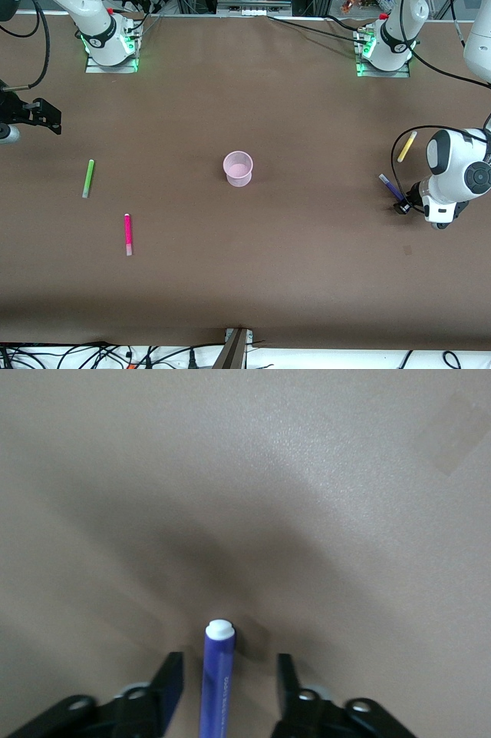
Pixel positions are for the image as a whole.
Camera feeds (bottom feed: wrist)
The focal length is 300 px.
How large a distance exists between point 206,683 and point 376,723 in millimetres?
85

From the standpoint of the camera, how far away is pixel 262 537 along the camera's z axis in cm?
14.8

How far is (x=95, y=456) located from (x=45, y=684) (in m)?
0.139

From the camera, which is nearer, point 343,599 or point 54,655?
point 343,599

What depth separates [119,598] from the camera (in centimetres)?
16.1

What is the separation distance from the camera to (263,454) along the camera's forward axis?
138mm

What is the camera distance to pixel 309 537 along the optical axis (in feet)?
0.479

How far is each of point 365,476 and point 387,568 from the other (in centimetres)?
4.6

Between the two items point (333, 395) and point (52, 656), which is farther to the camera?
point (52, 656)

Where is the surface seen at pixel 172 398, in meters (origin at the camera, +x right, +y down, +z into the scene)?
(-0.035, -0.073, 0.136)

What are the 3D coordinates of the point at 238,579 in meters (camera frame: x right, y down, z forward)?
(-0.005, 0.012, 0.154)

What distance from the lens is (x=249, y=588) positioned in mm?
154

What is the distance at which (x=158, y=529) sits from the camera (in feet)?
0.494

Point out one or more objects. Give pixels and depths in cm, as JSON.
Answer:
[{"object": "pen", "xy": [216, 681], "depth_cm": 15.1}]

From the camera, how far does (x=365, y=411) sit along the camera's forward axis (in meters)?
0.131

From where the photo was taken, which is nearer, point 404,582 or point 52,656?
point 404,582

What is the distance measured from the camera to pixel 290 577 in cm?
15.1

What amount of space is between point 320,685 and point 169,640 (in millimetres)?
88
